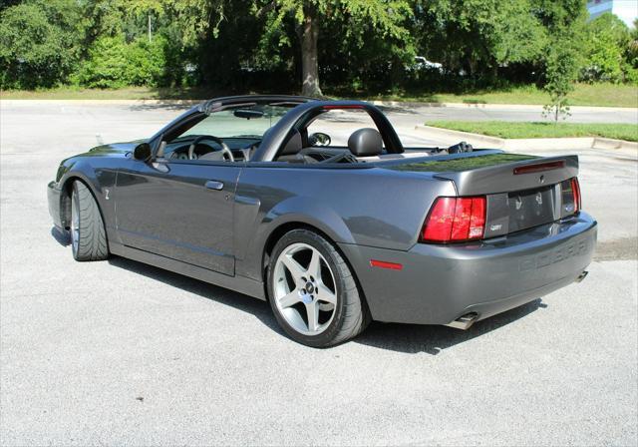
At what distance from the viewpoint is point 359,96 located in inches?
1483

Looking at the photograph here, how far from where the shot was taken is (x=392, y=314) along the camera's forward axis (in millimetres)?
3873

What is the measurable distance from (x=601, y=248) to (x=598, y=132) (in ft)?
39.7

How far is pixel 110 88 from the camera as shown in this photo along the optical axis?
3766cm

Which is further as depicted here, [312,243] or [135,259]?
[135,259]

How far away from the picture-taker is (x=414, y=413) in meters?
3.45

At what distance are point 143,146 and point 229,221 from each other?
112cm

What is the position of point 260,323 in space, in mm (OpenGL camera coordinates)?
(-382, -656, -4660)

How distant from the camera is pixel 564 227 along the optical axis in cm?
438

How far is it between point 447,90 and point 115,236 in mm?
37741

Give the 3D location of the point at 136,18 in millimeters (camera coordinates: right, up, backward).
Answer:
(-7452, 8345, -28984)

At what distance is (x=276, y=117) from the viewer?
16.5ft

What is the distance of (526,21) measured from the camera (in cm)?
3834

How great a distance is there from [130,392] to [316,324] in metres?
1.13

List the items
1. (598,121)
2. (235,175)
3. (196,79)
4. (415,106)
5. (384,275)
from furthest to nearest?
(196,79) > (415,106) > (598,121) > (235,175) > (384,275)

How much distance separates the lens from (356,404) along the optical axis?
11.6 ft

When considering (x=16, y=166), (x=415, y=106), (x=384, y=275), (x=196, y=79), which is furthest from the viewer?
(x=196, y=79)

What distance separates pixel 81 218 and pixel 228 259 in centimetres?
177

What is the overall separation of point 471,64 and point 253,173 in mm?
39841

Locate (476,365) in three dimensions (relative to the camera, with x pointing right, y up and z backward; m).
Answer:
(0.89, -0.81, -4.04)

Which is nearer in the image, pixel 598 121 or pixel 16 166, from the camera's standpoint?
pixel 16 166

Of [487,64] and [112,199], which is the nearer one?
[112,199]

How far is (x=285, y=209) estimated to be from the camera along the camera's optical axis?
4219mm
